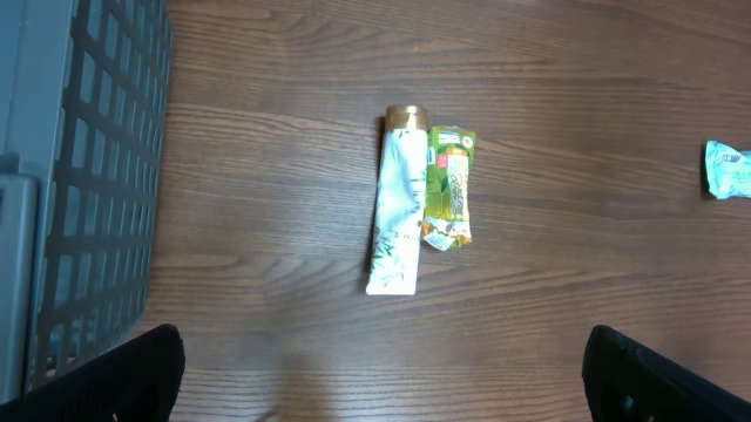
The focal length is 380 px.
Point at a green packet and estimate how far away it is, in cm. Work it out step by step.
Pixel: (447, 235)
Edges: (445, 250), (451, 127)
Size in pixels = √((451 − 445)² + (250 − 127)²) = 123 px
Real size ≈ 14.0 cm
Depth = focal length × real size ÷ size in pixels = 380 × 14.0 ÷ 123 = 43.3 cm
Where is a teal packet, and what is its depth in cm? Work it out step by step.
Pixel: (729, 162)
Edges: (728, 147), (728, 197)
Size in pixels = 197 − 147 = 50 px
Real size ≈ 7.3 cm
Depth = focal length × real size ÷ size in pixels = 380 × 7.3 ÷ 50 = 55.5 cm
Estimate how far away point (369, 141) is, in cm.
45.5
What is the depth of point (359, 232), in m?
0.445
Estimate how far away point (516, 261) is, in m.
0.486
